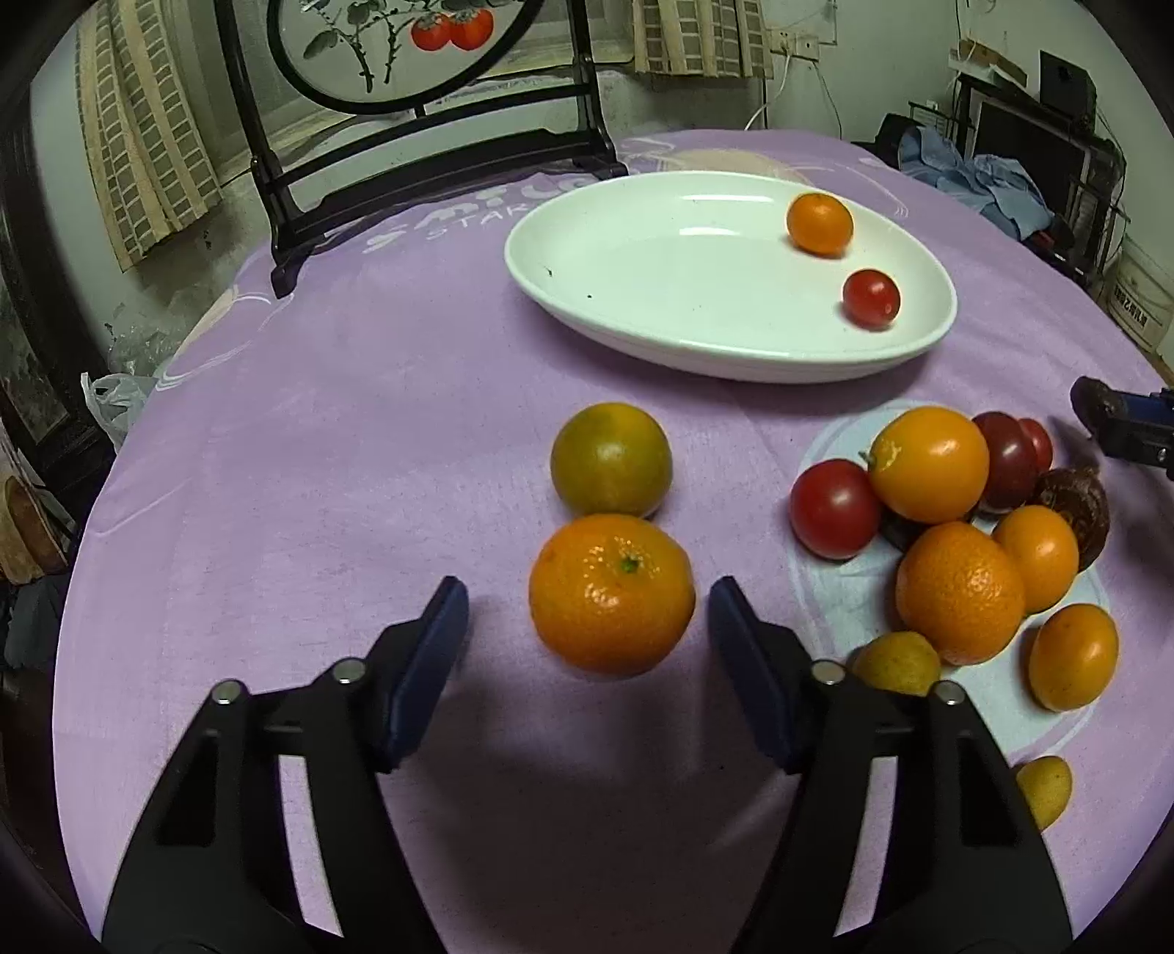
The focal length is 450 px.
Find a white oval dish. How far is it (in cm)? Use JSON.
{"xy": [647, 293], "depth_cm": 22.5}
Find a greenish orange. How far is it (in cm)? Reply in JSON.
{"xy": [611, 459], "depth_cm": 12.6}
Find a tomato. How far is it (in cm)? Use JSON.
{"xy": [872, 296], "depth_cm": 17.6}
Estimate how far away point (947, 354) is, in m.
0.186
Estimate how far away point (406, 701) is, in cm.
7.2
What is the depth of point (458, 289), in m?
0.260
